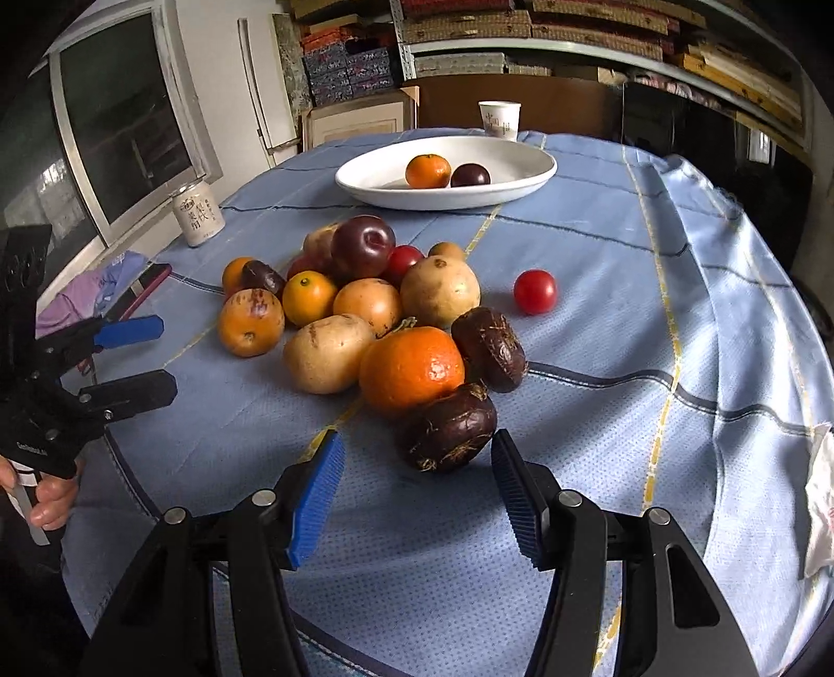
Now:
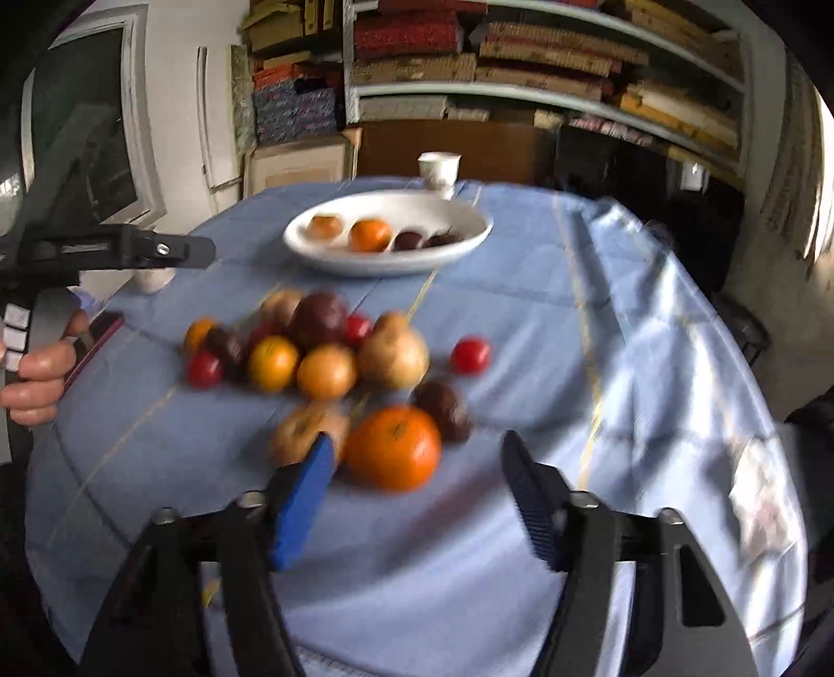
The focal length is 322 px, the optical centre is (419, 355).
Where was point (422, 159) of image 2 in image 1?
[483, 104]
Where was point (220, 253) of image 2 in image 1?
[273, 200]
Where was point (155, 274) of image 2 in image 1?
[203, 224]
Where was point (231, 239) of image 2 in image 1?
[286, 187]
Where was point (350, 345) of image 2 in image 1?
[395, 275]
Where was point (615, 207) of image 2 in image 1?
[687, 163]
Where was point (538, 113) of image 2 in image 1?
[601, 70]
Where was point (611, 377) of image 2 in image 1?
[693, 330]
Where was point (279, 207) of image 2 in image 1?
[336, 156]
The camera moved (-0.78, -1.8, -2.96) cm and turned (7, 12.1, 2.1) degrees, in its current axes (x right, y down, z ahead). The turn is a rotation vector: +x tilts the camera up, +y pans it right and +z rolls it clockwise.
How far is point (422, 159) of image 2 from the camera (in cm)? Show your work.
Match in image 1: (483, 104)
Lens distortion: too large to triangulate
Depth by eye ≈ 50.6 cm
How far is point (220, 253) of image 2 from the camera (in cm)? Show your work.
Match in image 1: (273, 200)
Lens distortion: too large to triangulate
Depth by eye ≈ 40.9 cm
